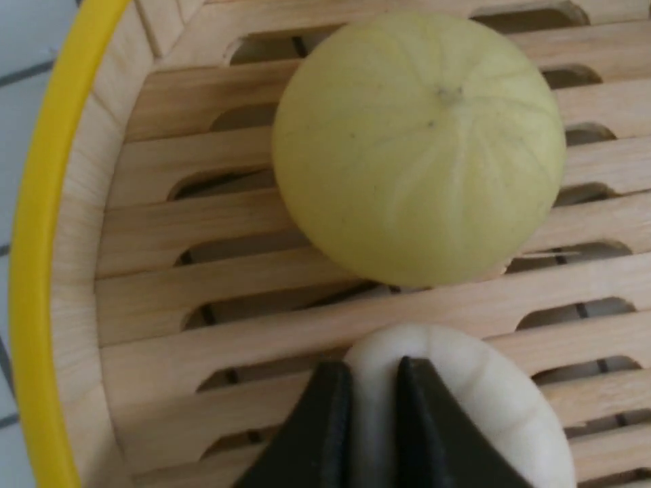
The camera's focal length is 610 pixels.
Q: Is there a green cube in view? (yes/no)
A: No.
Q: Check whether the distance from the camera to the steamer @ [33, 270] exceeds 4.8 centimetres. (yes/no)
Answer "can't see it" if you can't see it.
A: Yes.
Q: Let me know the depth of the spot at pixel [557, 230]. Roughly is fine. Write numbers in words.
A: Thirteen centimetres.
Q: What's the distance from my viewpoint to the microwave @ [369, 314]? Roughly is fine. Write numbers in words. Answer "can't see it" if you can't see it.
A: can't see it
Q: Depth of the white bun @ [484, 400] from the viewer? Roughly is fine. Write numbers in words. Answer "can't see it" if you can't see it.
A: Eleven centimetres.
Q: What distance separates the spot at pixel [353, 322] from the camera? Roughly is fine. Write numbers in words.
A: Thirteen centimetres.
